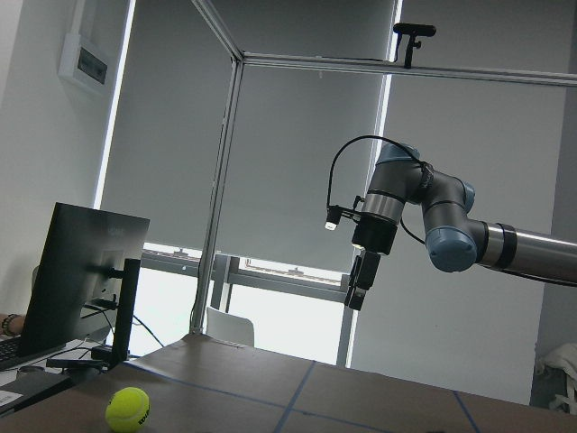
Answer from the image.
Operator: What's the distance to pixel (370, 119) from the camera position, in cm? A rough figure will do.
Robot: 253 cm
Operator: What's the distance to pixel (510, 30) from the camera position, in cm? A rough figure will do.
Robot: 239 cm
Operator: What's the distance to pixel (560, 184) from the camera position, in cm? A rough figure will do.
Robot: 233 cm
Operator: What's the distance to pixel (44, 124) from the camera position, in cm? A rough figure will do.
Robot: 218 cm
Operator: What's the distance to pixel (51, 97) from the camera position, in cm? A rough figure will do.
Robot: 220 cm
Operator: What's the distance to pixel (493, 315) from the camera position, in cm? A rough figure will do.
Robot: 225 cm
